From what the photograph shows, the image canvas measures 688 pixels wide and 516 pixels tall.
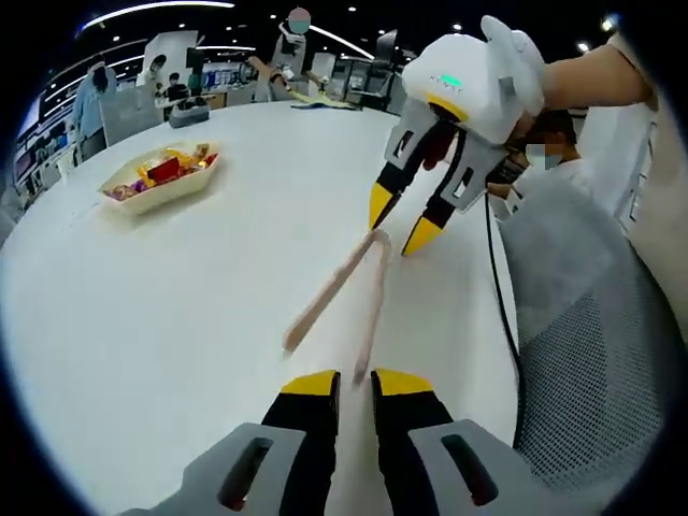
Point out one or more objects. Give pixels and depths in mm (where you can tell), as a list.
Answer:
- white table (161, 323): 113 mm
- grey mesh chair (602, 366)
- black cable (502, 311)

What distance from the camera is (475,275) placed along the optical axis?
0.725ft

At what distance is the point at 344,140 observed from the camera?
0.492 m

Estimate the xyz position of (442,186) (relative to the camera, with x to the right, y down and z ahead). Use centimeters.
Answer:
(7.4, -6.3, 16.6)

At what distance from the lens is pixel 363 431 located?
0.100 meters

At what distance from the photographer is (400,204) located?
0.295 m

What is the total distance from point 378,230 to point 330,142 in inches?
13.22

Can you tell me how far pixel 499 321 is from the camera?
17.9cm

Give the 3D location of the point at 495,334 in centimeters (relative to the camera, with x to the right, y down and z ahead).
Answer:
(12.9, 6.3, 16.7)

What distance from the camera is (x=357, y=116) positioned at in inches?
36.12

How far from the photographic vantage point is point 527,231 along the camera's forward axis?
284 mm

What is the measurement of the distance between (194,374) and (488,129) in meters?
0.220

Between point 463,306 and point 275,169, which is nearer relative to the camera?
point 463,306

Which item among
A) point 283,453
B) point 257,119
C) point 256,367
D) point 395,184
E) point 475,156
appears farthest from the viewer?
point 257,119

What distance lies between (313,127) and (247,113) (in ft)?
1.208

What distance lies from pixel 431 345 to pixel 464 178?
128 millimetres

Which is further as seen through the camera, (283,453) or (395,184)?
(395,184)

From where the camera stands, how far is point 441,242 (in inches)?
9.87
